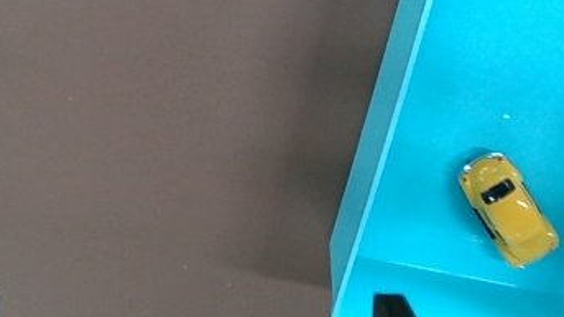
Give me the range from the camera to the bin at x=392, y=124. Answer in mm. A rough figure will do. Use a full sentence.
Looking through the camera, the bin at x=392, y=124 is about 420 mm away.
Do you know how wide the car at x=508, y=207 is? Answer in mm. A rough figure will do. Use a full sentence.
The car at x=508, y=207 has a width of 43 mm.
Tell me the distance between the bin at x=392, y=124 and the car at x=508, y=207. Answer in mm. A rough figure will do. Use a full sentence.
The segment joining the bin at x=392, y=124 and the car at x=508, y=207 has a length of 161 mm.
